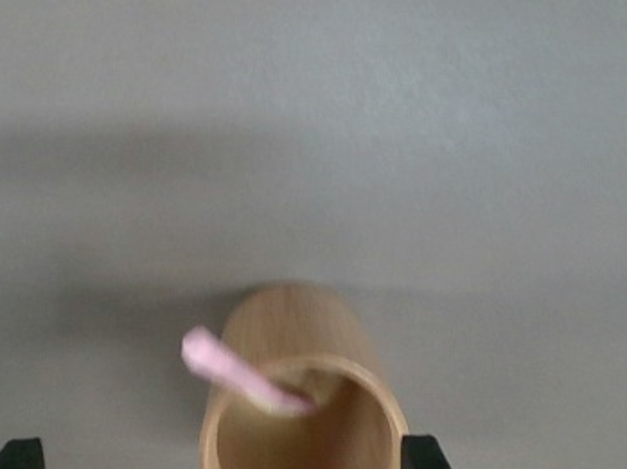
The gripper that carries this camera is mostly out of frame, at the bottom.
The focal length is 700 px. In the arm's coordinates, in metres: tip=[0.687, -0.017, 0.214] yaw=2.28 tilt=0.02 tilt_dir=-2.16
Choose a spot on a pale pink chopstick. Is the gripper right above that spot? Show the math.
Pale pink chopstick: pixel (211, 358)
Going straight down, the gripper lands at: (246, 276)
Error right in the image ≈ -0.011 m
Error up in the image ≈ -0.008 m
Image right, in the arm's axes = (cos(yaw), sin(yaw)) = (cos(2.28), sin(2.28)) = (-0.651, 0.759)
Image up, in the arm's axes = (-sin(yaw), cos(yaw)) = (-0.759, -0.651)
Move = error right × image right + error up × image up = -0.011 × (-0.651, 0.759) + (-0.008) × (-0.759, -0.651) = (0.013, -0.003) m
New position = tip + move = (0.687, -0.017) + (0.013, -0.003) = (0.700, -0.020) m
Distance to move = √(0.013² + (-0.003)²) = 0.013 m
Lined up (within 0.02 m)? 0.013 < 0.02, so yes
